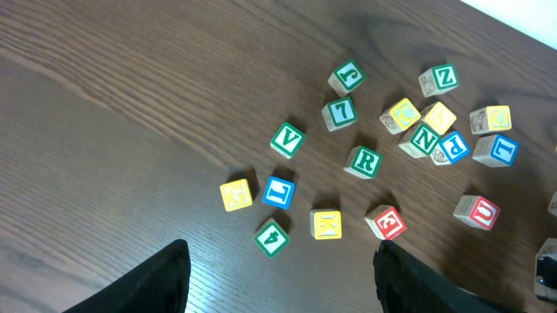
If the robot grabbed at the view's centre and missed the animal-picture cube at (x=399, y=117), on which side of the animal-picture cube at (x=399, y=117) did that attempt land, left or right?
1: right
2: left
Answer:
2: left
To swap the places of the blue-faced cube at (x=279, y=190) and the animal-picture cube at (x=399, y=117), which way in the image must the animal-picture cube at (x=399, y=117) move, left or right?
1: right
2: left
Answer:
2: left
